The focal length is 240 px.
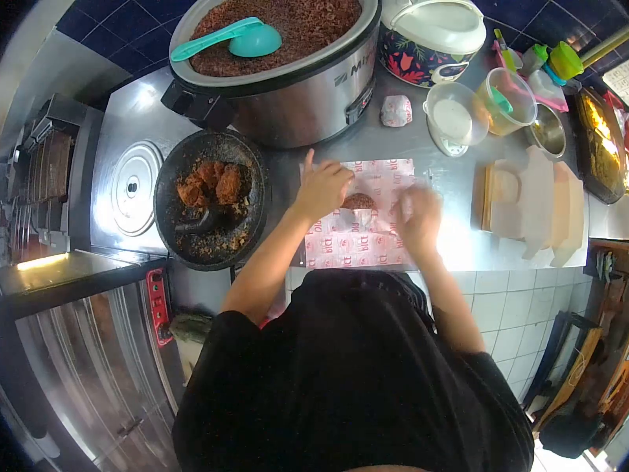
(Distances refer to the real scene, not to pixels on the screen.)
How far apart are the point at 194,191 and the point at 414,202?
49.1 centimetres

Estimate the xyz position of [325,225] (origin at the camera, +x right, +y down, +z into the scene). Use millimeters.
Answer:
(26, -24, 568)

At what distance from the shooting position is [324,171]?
457 mm

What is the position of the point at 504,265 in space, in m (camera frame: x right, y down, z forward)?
(0.518, 0.083, 0.512)

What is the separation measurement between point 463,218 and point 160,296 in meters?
0.848

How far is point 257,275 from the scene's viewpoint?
38.5cm

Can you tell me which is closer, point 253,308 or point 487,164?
point 253,308

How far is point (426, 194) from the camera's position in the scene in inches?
14.30

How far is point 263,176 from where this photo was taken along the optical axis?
50.3 centimetres

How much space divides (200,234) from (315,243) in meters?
0.292

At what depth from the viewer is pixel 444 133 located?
48.5 cm

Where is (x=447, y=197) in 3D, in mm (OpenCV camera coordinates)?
(326, -95, 529)

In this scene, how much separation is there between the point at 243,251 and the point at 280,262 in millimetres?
145

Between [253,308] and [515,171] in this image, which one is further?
[515,171]

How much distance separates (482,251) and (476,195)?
0.478 ft

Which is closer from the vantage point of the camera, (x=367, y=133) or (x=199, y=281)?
(x=367, y=133)

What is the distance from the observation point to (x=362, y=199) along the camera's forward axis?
517 mm

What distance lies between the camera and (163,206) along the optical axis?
543 mm

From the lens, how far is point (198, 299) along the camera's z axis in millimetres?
655

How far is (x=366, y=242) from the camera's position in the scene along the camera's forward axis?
55.5 cm

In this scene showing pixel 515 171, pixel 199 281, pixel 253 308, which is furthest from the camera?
pixel 199 281

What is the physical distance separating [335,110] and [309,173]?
15.3 centimetres

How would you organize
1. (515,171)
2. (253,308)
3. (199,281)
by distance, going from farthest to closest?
(199,281)
(515,171)
(253,308)
